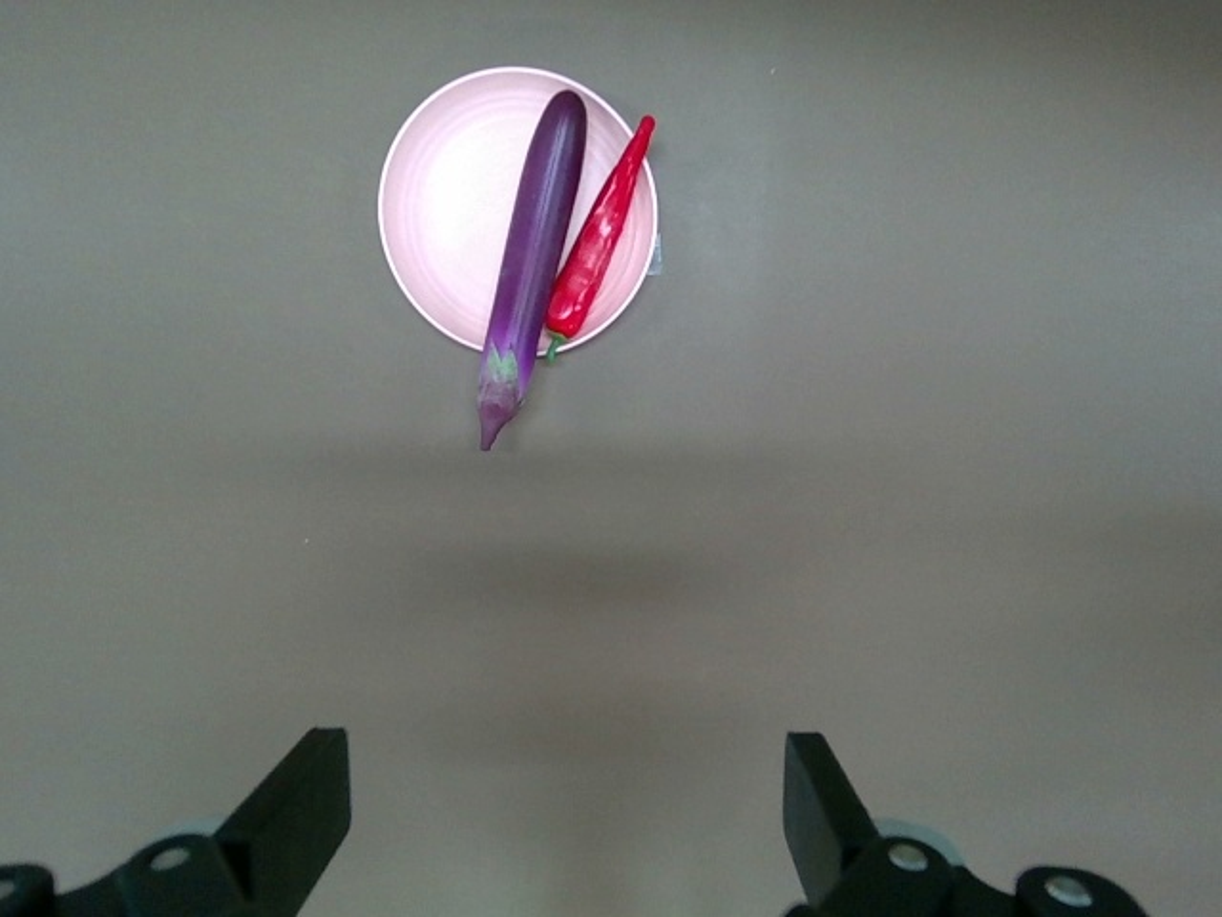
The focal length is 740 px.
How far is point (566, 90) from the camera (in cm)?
50.5
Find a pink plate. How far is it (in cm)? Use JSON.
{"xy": [451, 170], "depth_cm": 53.8}
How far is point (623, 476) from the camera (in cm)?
59.2
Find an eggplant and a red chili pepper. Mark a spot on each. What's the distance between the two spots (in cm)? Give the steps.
Eggplant: pixel (548, 180), depth ≈ 49.8 cm
Red chili pepper: pixel (579, 281), depth ≈ 53.4 cm
Difference in the image plane ≈ 6.3 cm
Depth difference = 53.4 − 49.8 = 3.6 cm
Straight-line distance = √(difference in the image plane² + depth difference²) = √(6.3² + 3.6²) = 7.3 cm
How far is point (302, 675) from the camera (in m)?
0.616
